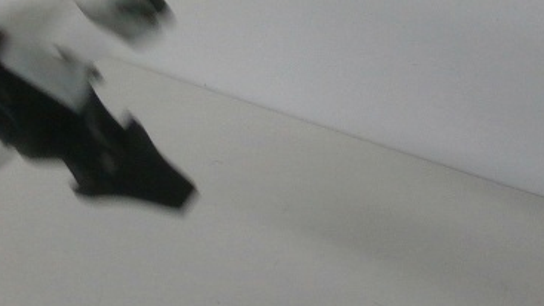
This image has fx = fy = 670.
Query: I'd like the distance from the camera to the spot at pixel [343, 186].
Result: 26.9 inches.
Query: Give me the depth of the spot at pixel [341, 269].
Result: 23.3 inches.
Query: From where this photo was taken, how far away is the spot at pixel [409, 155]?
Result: 28.4 inches.
